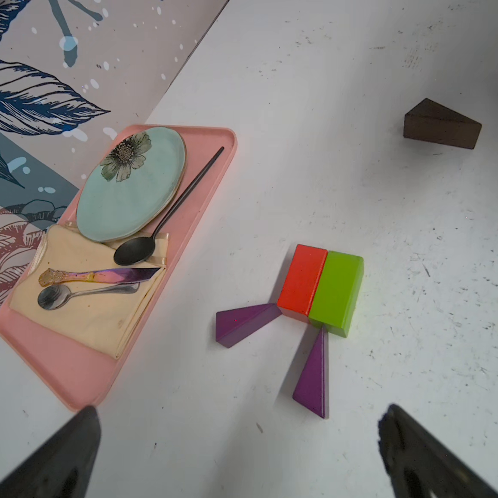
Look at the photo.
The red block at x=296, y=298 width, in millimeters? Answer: 27
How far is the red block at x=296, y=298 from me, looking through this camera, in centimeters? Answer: 25.2
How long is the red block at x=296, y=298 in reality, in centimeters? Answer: 6.2
